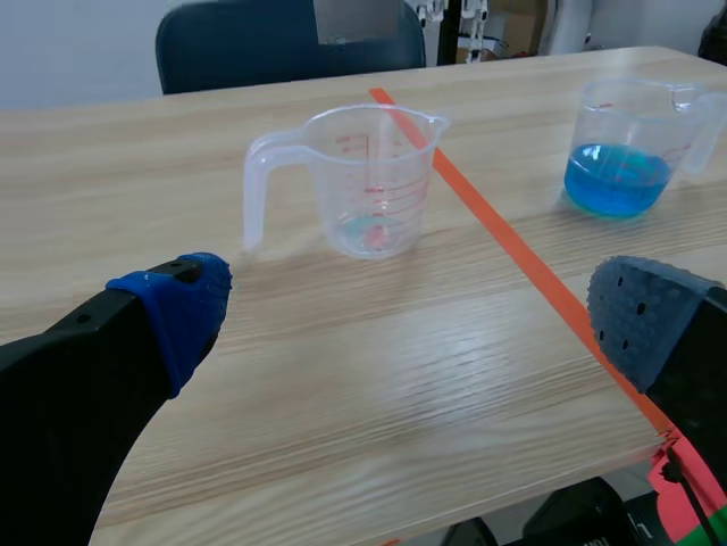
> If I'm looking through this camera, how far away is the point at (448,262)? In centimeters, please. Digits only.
33.3
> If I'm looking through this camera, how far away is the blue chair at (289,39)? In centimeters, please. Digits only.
72.3
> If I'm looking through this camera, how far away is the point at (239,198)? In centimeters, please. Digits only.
40.3
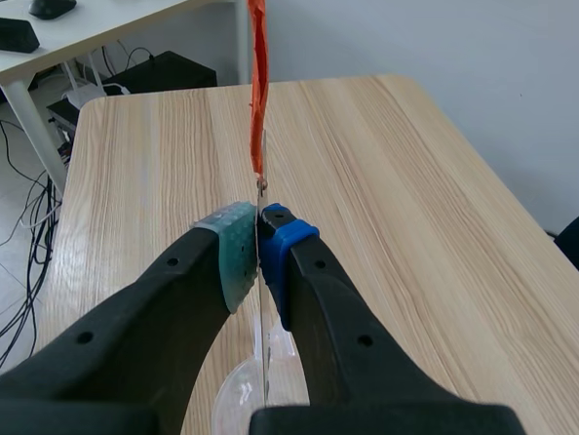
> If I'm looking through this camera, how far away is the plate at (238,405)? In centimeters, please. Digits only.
29.3
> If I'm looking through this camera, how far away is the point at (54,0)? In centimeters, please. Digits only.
78.6
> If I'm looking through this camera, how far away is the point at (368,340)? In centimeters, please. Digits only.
6.8
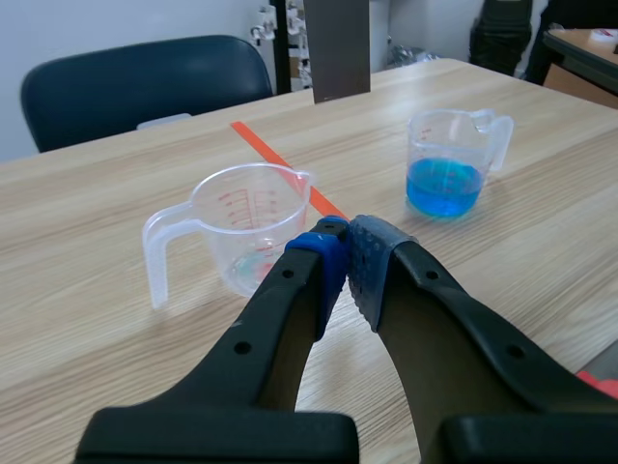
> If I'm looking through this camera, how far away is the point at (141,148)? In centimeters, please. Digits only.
55.2
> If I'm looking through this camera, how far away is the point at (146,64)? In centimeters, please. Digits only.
68.6
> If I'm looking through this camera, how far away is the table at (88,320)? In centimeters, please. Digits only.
31.5
